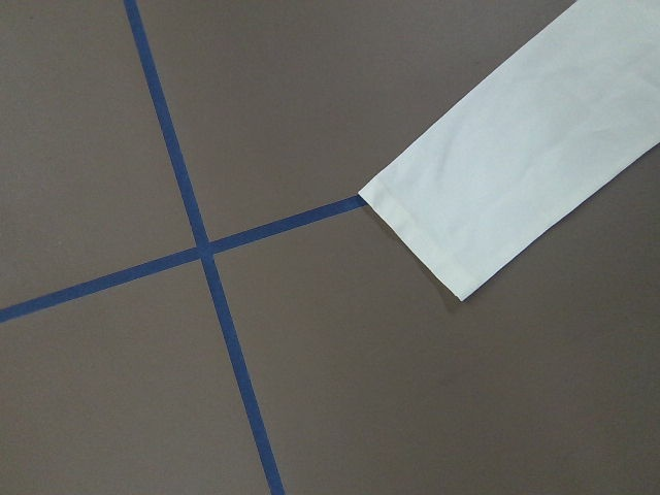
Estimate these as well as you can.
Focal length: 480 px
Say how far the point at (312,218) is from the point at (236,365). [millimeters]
129

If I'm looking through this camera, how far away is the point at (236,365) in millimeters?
368

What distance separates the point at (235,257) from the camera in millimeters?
377

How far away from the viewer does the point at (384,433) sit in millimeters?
364

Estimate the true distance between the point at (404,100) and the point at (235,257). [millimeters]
187

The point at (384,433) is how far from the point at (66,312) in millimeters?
261

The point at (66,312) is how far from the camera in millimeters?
371

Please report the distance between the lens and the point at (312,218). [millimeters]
381

